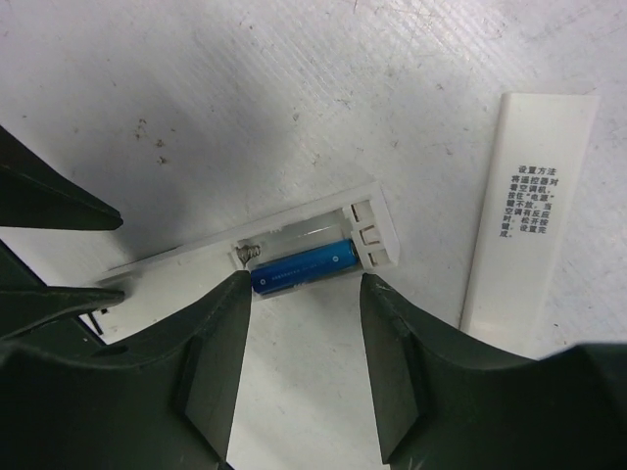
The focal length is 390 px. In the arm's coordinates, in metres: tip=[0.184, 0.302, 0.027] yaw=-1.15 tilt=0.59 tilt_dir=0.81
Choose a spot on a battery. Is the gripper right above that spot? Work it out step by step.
Battery: pixel (306, 266)
Spot straight below the gripper: (307, 276)
Offset right in the picture ≈ 0.000 m
Offset up in the picture ≈ 0.004 m
Picture right, in the arm's axes = (cos(yaw), sin(yaw)) = (cos(-1.15), sin(-1.15)) = (0.408, -0.913)
Picture up, in the arm's axes = (-sin(yaw), cos(yaw)) = (0.913, 0.408)
Move = offset right × picture right + offset up × picture up = 0.000 × (0.408, -0.913) + 0.004 × (0.913, 0.408) = (0.004, 0.002) m
Goal = tip + move = (0.184, 0.302) + (0.004, 0.002) = (0.188, 0.304) m
Distance to move = √(0.004² + 0.002²) = 0.004 m
Lined up (within 0.02 m)? 0.004 < 0.02, so yes
